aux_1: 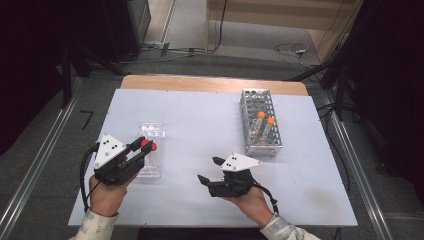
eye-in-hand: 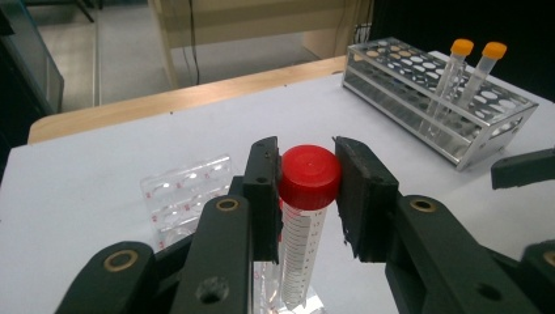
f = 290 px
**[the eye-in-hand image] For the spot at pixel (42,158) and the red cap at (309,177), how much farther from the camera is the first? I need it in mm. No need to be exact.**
255mm

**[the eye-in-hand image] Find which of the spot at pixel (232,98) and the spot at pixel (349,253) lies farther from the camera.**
the spot at pixel (232,98)

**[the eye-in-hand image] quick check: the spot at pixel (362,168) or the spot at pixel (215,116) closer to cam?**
the spot at pixel (362,168)

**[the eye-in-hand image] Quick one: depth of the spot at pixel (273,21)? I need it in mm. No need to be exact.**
1560mm

